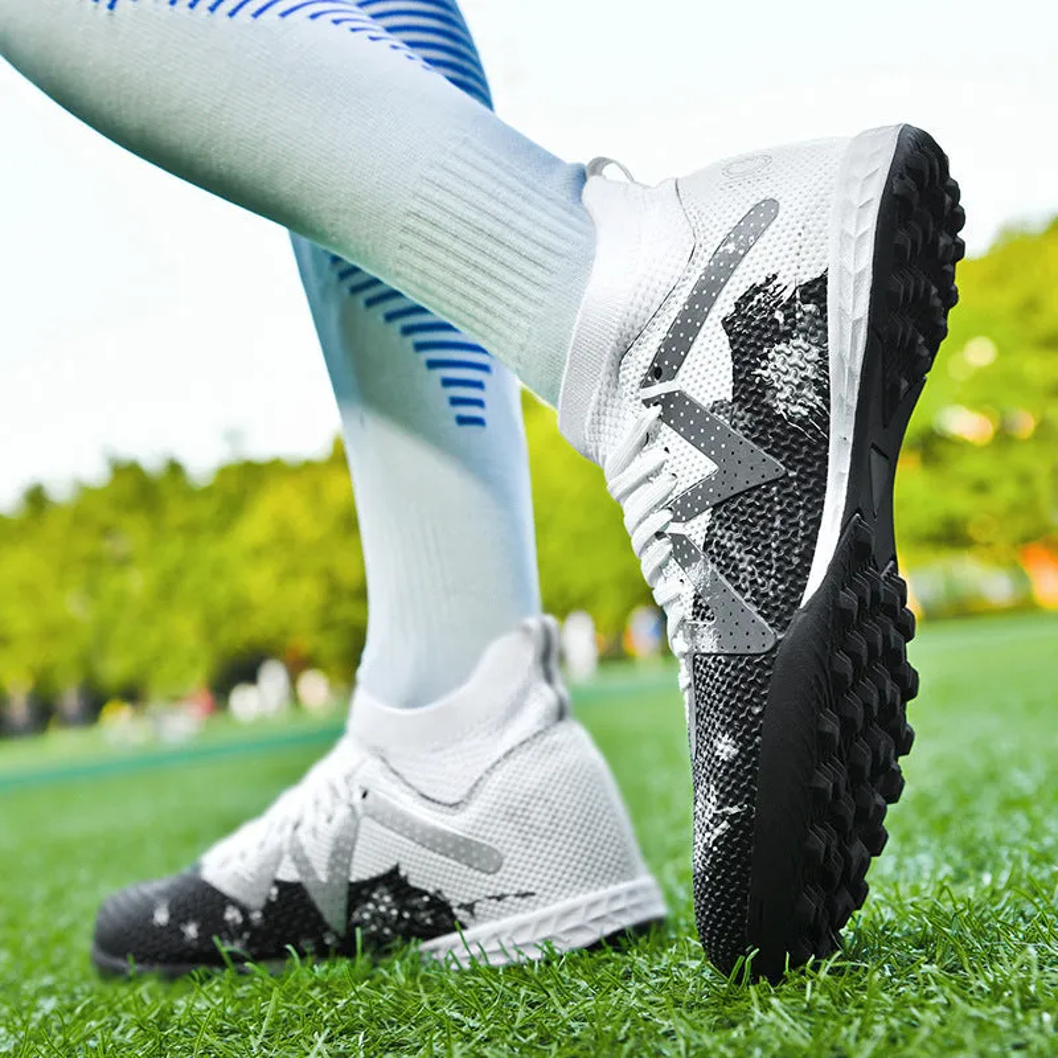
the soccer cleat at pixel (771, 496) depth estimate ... 62 cm
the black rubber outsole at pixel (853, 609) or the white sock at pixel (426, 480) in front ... the black rubber outsole
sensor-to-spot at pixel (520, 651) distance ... 79 cm
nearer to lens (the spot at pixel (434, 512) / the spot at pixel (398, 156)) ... the spot at pixel (398, 156)
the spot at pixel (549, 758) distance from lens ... 77 cm
